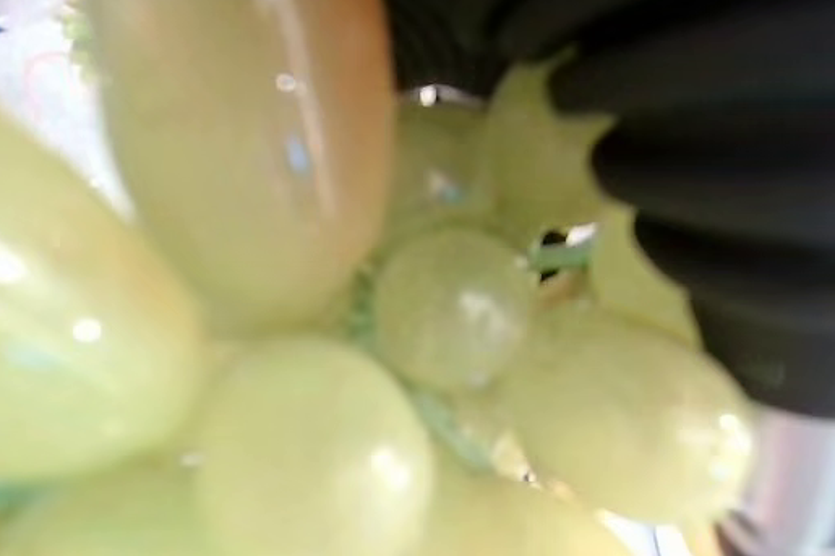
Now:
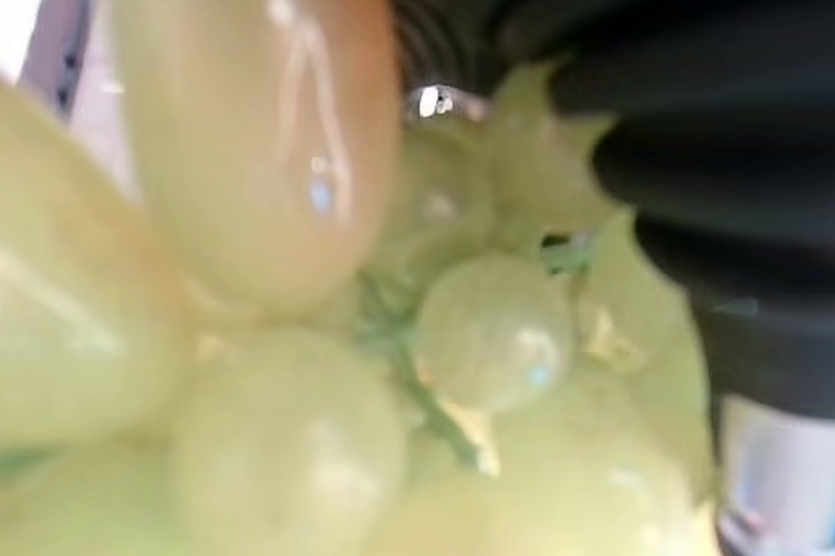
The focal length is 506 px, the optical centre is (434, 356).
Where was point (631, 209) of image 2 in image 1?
on the gripper
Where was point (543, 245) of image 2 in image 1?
moved
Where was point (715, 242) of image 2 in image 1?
on the gripper
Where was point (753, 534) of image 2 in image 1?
on the gripper
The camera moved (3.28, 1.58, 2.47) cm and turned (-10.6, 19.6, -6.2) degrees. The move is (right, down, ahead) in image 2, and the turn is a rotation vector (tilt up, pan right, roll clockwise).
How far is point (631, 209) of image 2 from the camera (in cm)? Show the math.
Match in image 1: it moves with the camera, so can't triangulate
Depth ≈ 5.9 cm
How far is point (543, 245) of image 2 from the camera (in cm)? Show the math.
Match in image 1: it moved, so can't triangulate
Depth ≈ 7.2 cm
